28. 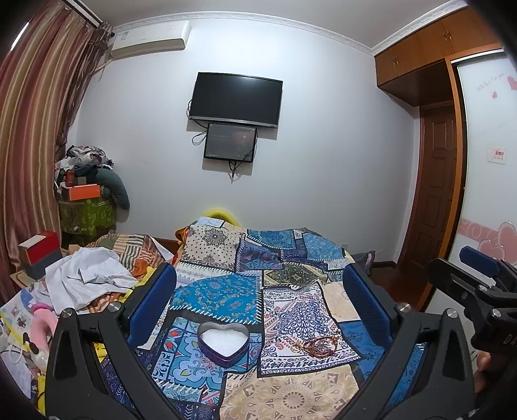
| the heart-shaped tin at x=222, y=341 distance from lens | 31.4 cm |
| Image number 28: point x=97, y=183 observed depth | 118.7 cm |
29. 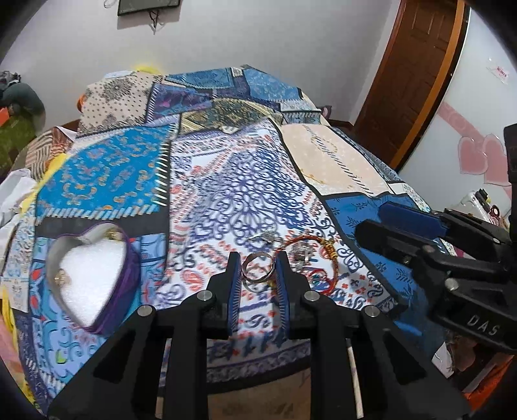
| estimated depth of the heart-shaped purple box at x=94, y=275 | 12.1 cm |
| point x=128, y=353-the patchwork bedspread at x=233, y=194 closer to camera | Point x=128, y=353 |
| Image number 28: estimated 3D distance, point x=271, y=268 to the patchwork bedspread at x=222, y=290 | 24.8 cm |
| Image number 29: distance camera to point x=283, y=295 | 8.6 cm |
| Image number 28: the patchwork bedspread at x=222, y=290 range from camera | 50.0 cm |
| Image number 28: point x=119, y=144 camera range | 145.7 cm |
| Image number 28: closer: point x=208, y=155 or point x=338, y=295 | Point x=338, y=295 |
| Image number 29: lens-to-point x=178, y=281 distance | 12.6 cm |
